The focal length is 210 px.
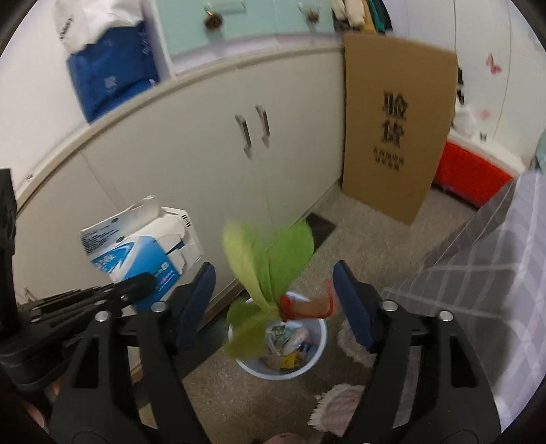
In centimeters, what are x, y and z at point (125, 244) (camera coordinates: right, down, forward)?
(-13.0, 3.0, 15.1)

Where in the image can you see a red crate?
(471, 177)

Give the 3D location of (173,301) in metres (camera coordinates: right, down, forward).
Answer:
(-0.043, 0.039, 0.077)

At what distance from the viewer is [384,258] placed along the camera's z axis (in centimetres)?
82.4

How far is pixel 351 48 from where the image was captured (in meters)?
0.58

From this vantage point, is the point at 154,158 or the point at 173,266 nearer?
the point at 173,266

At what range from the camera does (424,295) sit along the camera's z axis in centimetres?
17.7

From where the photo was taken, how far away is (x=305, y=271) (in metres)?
0.85

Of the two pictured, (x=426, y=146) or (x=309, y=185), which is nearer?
(x=426, y=146)

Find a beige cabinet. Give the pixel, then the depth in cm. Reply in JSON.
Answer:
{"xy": [204, 153], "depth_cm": 46.0}

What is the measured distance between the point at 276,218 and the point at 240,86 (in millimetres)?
504

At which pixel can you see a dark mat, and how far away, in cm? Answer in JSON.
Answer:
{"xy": [320, 225], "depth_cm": 100.4}

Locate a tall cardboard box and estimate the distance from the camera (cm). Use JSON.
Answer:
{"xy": [392, 136], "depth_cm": 72.3}

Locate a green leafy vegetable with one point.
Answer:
[269, 259]

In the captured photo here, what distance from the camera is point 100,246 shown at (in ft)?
0.46

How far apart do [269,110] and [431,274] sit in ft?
1.75

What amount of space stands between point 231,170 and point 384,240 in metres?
0.76

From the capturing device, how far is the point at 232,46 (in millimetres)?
456

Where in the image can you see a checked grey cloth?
(477, 273)

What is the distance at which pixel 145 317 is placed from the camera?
0.206ft

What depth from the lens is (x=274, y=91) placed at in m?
0.52

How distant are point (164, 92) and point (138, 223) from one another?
294 millimetres

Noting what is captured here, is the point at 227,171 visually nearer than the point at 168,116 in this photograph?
No
